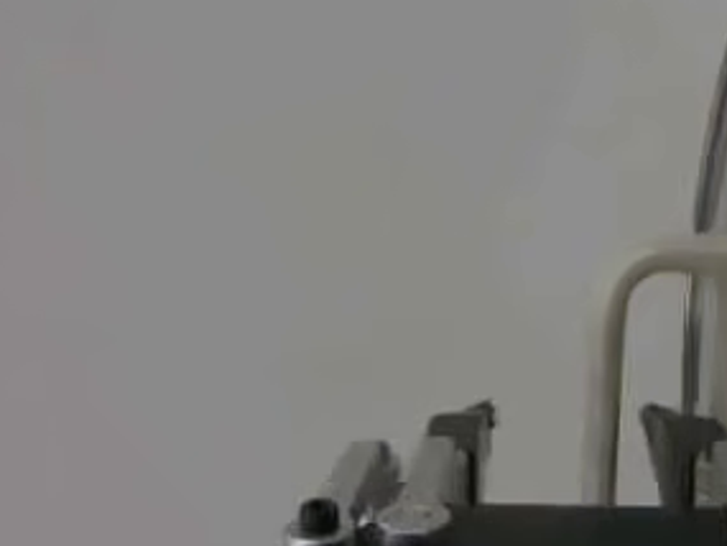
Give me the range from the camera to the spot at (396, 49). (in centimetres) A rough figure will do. Approximately 52 centimetres.
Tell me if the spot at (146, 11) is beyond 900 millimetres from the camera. No.
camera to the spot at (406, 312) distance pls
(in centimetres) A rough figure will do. The depth is 54 centimetres.
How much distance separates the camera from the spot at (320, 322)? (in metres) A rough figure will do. 0.55 metres, roughly.
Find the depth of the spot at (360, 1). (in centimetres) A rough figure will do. The depth is 51 centimetres.
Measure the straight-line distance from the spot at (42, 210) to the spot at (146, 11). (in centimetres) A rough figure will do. Roughly 14 centimetres in a straight line.
